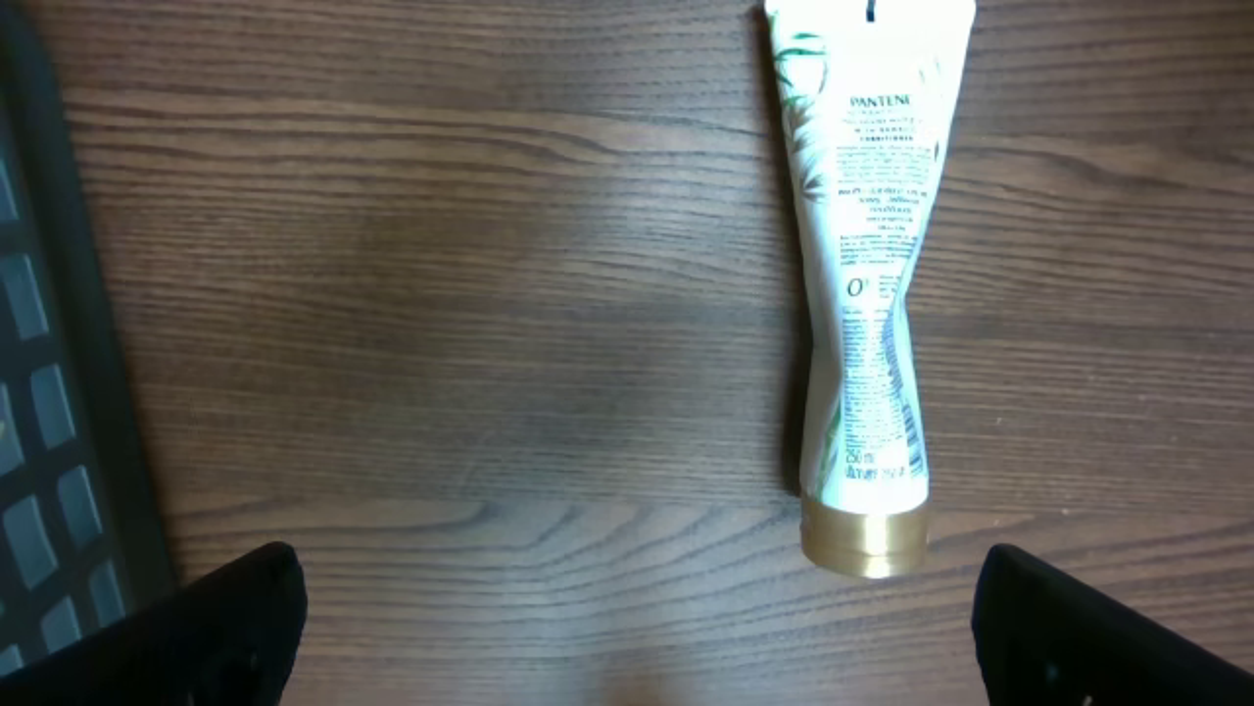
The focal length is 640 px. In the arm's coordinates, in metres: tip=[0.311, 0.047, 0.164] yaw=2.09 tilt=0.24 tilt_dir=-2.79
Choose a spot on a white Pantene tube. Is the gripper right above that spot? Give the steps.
White Pantene tube: pixel (868, 59)
Spot straight below the gripper: (610, 346)
Offset right in the picture ≈ 0.089 m
Offset up in the picture ≈ 0.108 m
Picture right, in the arm's axes = (cos(yaw), sin(yaw)) = (cos(2.09), sin(2.09)) = (-0.496, 0.868)
Picture up, in the arm's axes = (-sin(yaw), cos(yaw)) = (-0.868, -0.496)
Move = offset right · picture right + offset up · picture up = 0.089 · (-0.496, 0.868) + 0.108 · (-0.868, -0.496) = (-0.138, 0.024) m
Target = tip + move = (0.311, 0.047) + (-0.138, 0.024) = (0.173, 0.071) m
Length of the move = √((-0.138)² + 0.024²) = 0.140 m
Lined up (within 0.02 m)? 0.140 ≥ 0.02, so no
